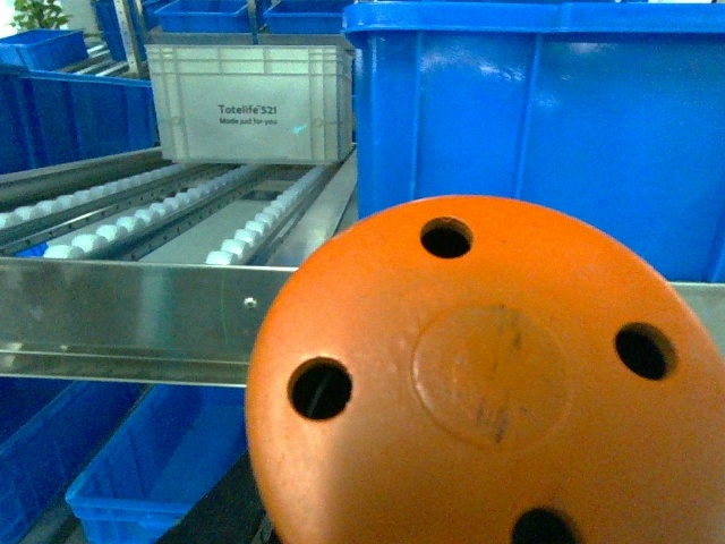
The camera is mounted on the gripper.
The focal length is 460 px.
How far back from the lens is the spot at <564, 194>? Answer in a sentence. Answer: The camera depth at the spot at <564, 194> is 288 mm.
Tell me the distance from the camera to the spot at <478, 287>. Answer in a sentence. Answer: The spot at <478, 287> lies at roughly 71 mm from the camera.
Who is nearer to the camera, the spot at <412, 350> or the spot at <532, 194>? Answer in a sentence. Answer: Comparing the spot at <412, 350> with the spot at <532, 194>, the nearer to the camera is the spot at <412, 350>.
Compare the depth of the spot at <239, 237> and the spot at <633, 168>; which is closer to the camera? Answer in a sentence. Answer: From the camera's viewpoint, the closer of the spot at <239, 237> and the spot at <633, 168> is the spot at <633, 168>.
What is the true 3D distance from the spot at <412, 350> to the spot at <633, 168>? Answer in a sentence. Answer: The spot at <412, 350> and the spot at <633, 168> are 275 mm apart.
